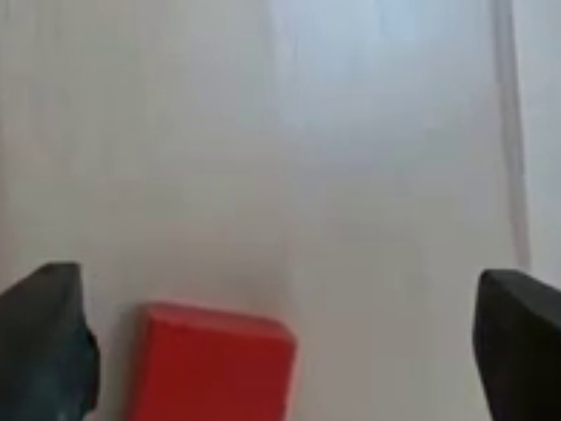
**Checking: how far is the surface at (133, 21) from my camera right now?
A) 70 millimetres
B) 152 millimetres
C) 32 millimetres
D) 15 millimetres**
B

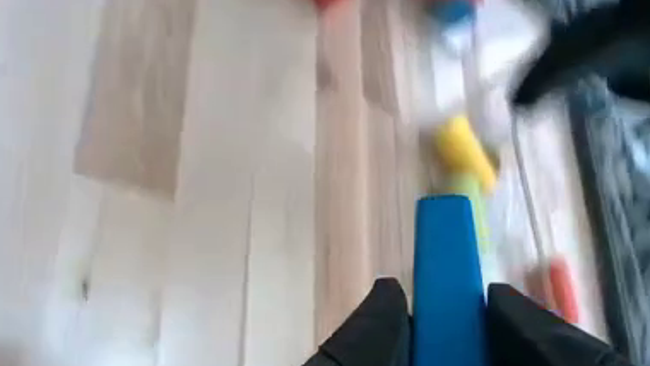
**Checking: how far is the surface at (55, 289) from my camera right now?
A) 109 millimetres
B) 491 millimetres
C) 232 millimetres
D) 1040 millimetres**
C

